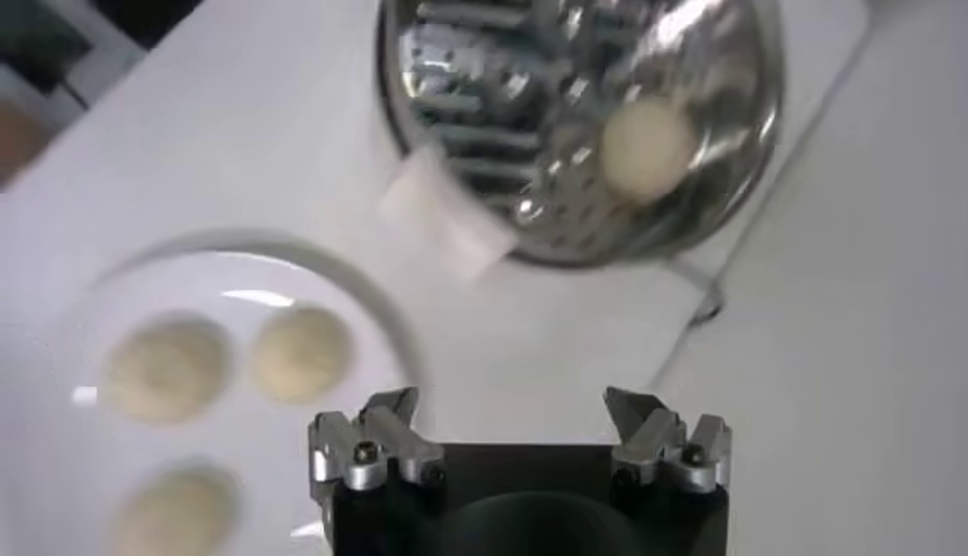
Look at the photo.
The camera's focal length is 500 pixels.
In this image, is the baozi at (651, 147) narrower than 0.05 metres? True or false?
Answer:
false
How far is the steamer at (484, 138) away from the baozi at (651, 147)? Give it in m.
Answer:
0.124 metres
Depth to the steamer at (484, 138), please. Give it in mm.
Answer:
368 millimetres
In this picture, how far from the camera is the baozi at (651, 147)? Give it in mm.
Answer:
372 millimetres
